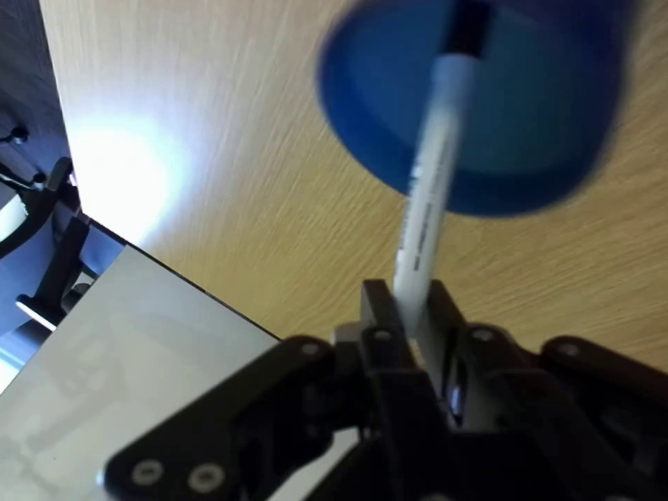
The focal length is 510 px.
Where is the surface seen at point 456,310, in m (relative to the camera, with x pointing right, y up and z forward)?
(0.035, -0.017, 0.146)

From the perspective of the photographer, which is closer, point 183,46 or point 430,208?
point 430,208

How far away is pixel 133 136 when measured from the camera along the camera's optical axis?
0.364m

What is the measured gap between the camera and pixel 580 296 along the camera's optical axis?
28.6 cm

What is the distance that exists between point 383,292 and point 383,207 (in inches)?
5.87

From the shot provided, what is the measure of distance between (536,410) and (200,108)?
26.5cm

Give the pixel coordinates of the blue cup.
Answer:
[510, 197]

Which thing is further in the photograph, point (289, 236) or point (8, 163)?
point (8, 163)

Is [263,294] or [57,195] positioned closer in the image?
[263,294]

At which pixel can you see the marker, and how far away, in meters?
(428, 174), 0.141 meters

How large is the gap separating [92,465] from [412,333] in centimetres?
69.4

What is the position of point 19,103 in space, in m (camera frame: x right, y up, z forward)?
(-1.356, 0.634, 2.157)

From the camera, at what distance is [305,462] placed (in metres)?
0.117

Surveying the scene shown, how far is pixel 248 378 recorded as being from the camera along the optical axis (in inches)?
4.23

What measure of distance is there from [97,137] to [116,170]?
0.036 metres

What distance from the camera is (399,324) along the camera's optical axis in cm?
13.5

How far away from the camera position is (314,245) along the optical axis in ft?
1.226

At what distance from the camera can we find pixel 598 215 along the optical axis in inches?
9.27

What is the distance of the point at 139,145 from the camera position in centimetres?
37.2
